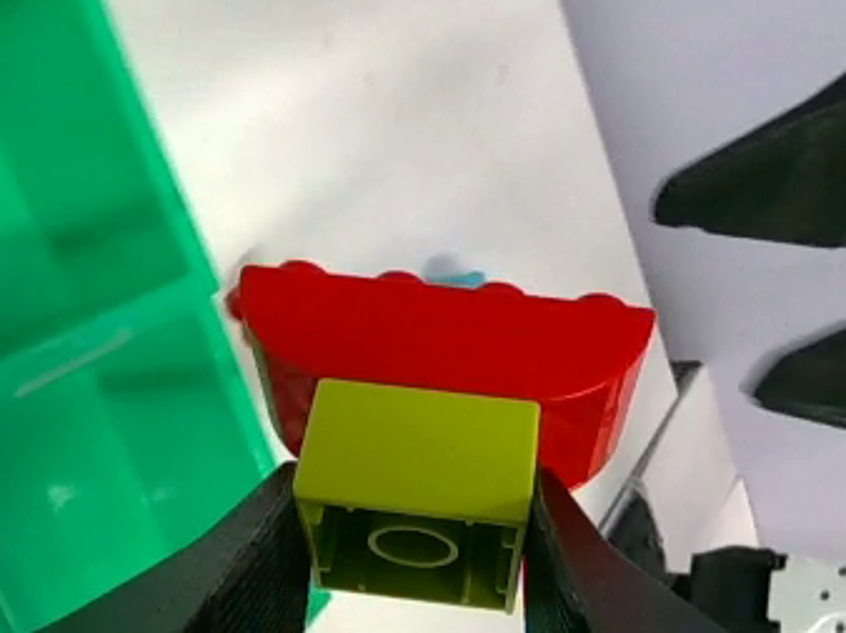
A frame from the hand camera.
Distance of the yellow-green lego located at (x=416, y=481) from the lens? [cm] 12.8 centimetres.
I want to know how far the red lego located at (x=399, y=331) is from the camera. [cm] The depth is 14.3 centimetres.
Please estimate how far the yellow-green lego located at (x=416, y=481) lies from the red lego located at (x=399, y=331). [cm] Somewhere around 2.5 centimetres.
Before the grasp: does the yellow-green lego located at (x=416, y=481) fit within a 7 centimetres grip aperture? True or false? True.
